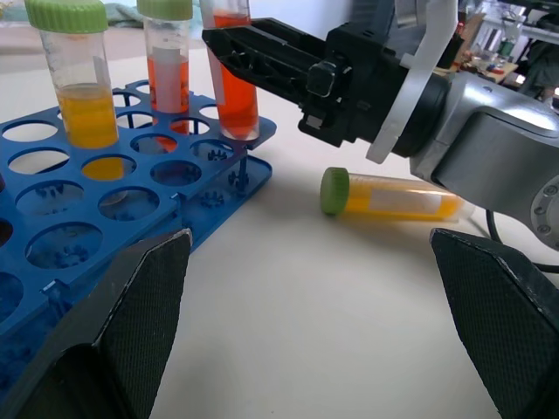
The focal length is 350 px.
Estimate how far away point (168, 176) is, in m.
0.202
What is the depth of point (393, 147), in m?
0.194
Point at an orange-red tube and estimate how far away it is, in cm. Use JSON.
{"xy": [167, 65], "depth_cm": 23.5}
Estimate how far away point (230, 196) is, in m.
0.243
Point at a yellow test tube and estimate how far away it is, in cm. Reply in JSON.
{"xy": [393, 193], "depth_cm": 24.7}
